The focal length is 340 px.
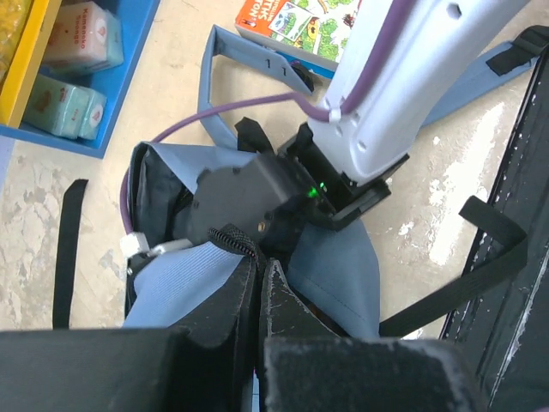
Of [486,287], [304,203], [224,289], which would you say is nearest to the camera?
[224,289]

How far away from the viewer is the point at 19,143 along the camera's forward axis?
555 mm

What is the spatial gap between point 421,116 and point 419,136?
21.7cm

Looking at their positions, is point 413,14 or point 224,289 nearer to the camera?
point 224,289

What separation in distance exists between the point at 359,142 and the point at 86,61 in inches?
17.38

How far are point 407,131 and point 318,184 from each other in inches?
3.31

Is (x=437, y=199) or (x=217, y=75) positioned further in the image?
(x=217, y=75)

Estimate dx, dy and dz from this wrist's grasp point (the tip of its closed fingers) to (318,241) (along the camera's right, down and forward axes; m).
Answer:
(0.044, 0.006, 0.159)

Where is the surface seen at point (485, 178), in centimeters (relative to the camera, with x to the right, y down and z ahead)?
(22.9, -3.3, 36.8)

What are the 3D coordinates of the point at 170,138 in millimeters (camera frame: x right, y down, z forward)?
(-157, -101, 478)

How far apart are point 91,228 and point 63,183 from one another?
0.298ft

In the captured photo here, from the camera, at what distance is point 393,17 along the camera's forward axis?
0.132 m

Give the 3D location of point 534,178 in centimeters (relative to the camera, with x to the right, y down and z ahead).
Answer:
(27.1, -3.2, 35.1)

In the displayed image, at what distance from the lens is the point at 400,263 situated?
1.277ft

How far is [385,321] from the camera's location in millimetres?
390

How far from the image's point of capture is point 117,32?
0.477 metres

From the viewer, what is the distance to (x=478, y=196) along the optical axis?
37.0cm

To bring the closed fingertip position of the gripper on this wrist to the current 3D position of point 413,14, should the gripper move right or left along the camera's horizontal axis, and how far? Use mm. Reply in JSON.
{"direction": "right", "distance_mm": 60}

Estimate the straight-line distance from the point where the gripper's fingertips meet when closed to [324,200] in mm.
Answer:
129

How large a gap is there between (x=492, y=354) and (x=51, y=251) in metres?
0.623

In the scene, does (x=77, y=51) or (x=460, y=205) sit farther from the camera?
(x=77, y=51)

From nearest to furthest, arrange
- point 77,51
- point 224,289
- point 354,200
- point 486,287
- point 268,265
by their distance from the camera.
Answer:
point 224,289, point 268,265, point 354,200, point 486,287, point 77,51

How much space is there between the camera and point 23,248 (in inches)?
21.39

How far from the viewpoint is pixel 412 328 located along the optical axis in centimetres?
38.2

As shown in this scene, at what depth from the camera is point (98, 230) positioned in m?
0.505

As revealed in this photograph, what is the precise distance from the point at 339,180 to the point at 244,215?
8.2 cm

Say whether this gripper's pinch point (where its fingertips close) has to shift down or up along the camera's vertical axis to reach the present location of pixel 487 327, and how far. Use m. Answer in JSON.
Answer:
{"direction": "down", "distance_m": 0.104}
